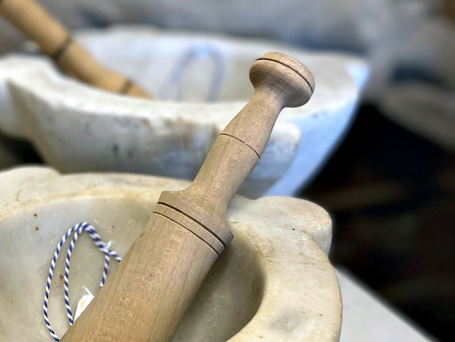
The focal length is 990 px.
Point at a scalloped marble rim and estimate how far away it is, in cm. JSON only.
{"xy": [162, 125], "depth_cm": 64.3}
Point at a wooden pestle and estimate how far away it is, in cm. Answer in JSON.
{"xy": [180, 240], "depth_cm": 51.5}
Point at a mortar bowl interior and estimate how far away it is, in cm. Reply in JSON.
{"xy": [24, 263], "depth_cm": 56.5}
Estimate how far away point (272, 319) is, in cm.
46.8
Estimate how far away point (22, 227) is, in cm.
55.9
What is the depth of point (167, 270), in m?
0.512
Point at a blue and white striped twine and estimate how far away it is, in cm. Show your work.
Position in the image: (67, 267)
Endpoints: (47, 330), (94, 227)
Apparent size = √((94 - 47)² + (330 - 227)²) = 113 px
True size ≈ 6.6 cm
Distance from the camera = focal length · true size / apparent size = 990 · 6.6 / 113 = 57.8 cm
